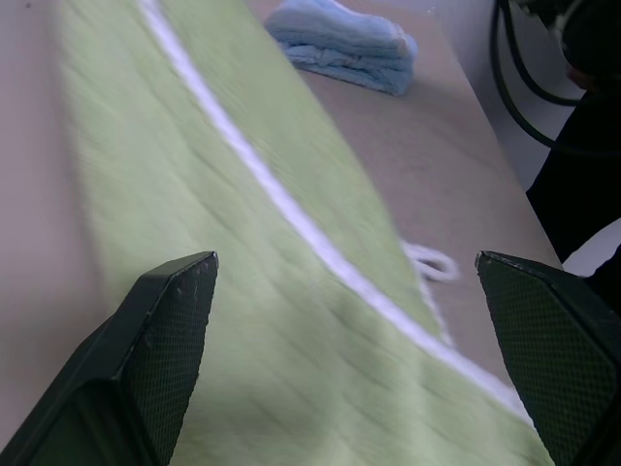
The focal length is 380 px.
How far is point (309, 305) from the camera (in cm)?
15.4
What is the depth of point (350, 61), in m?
0.360
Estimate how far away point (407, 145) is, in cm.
30.4
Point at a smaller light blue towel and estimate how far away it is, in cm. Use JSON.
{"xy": [333, 41], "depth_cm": 35.4}
